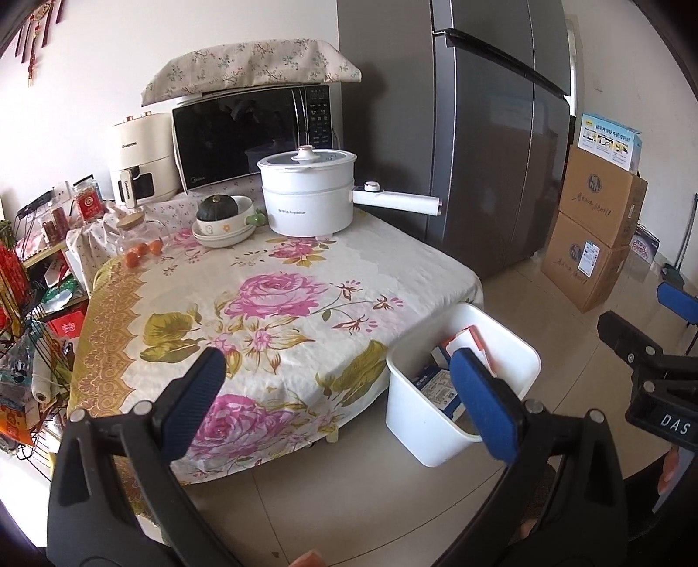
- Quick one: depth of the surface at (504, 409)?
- About 0.066 metres.
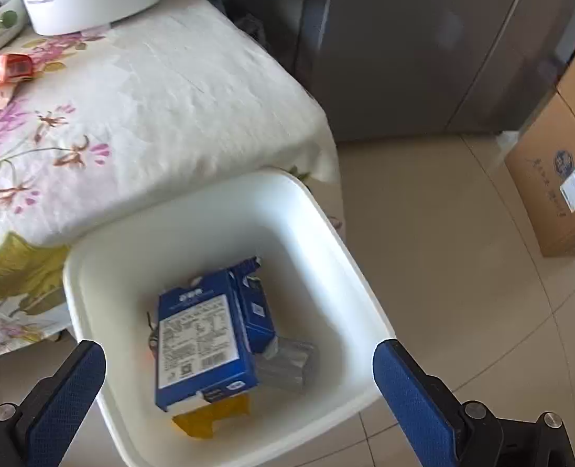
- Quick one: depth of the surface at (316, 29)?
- About 0.399 metres.
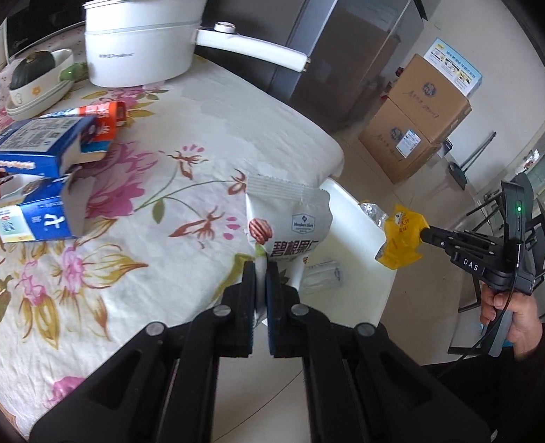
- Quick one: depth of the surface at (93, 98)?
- About 0.220 metres.
